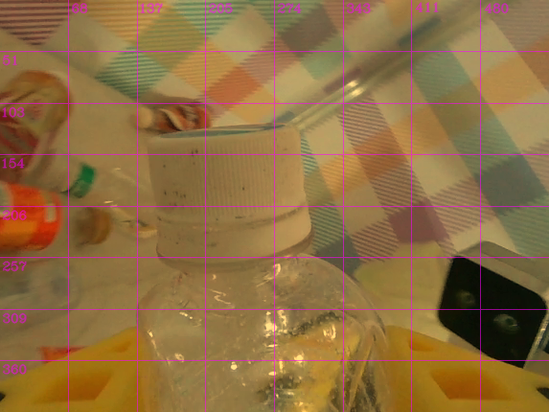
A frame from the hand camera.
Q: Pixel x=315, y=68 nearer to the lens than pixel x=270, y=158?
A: No
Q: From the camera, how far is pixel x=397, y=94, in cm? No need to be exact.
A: 81 centimetres
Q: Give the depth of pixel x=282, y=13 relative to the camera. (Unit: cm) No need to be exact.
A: 61 centimetres
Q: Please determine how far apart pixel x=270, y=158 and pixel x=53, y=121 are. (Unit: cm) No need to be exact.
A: 38 centimetres
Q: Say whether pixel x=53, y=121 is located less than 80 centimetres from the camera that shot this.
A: Yes
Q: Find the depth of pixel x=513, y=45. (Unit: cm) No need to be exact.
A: 72 centimetres
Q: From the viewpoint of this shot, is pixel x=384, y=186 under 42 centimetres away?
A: No
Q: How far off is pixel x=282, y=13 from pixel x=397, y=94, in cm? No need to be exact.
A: 33 centimetres
